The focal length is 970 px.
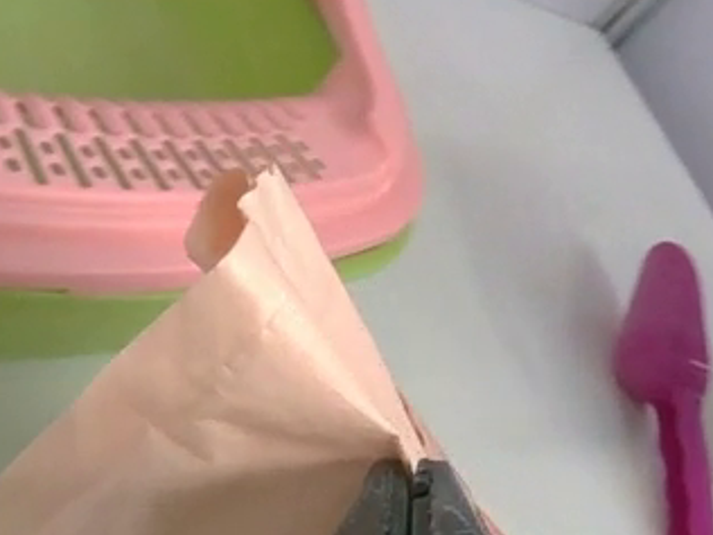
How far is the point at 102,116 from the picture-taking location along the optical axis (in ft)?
1.077

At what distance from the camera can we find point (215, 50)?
51.2 centimetres

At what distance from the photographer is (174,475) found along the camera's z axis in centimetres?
14.5

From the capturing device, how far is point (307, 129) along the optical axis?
0.377 m

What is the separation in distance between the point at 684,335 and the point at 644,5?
0.522 metres

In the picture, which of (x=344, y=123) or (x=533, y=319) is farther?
(x=533, y=319)

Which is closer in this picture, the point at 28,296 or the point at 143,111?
the point at 28,296

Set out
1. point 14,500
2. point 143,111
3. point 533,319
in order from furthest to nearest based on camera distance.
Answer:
point 533,319, point 143,111, point 14,500

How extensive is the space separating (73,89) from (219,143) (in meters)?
0.150

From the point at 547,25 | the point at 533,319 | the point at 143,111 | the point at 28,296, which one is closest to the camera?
the point at 28,296

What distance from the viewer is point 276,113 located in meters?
0.379

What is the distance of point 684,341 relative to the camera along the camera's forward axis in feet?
1.862

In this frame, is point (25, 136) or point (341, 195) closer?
point (25, 136)

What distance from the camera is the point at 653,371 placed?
22.41 inches

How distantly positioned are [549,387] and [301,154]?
25.1 cm

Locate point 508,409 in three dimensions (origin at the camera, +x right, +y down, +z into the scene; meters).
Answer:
(0.082, 0.077, 0.512)

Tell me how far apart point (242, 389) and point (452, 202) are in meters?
0.480

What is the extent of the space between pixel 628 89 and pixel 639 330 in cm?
40.0

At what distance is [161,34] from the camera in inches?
20.69

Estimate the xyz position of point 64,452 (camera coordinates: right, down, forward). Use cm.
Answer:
(-4.5, 2.9, 15.0)

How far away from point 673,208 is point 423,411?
1.425 ft

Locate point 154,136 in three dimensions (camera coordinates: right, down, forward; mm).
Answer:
(-66, -42, 332)

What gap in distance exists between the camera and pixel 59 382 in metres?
0.362
